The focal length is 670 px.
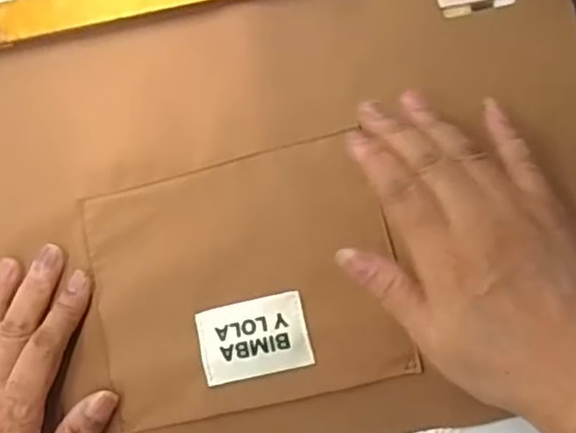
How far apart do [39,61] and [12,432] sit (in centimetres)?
21.5

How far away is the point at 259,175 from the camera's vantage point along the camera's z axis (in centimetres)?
37.6

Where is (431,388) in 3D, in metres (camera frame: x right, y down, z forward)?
(0.077, 0.092, 0.357)

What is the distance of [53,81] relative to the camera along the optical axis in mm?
406

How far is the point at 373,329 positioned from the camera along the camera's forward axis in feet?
1.162

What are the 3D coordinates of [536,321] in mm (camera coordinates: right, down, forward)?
(109, 46, 295)

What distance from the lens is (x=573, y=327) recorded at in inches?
11.55

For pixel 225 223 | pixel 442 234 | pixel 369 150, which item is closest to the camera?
pixel 442 234

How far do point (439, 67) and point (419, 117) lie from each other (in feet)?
0.171

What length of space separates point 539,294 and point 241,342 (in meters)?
0.153

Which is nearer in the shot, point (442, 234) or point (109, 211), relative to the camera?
point (442, 234)

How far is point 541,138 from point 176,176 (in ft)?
0.655

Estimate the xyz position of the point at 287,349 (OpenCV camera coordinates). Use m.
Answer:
(0.000, 0.071, 0.357)

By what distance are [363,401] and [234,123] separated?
0.170 m

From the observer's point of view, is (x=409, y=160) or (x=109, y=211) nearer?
(x=409, y=160)

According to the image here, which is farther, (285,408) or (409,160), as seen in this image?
(285,408)

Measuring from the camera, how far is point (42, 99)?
404 mm

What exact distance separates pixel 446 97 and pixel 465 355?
0.145m

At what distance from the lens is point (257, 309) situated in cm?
36.4

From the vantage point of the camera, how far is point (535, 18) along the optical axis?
381 mm

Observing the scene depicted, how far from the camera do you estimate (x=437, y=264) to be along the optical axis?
1.005 ft

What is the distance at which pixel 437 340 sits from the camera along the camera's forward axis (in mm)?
314

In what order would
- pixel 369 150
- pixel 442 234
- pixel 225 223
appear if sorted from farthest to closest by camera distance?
1. pixel 225 223
2. pixel 369 150
3. pixel 442 234
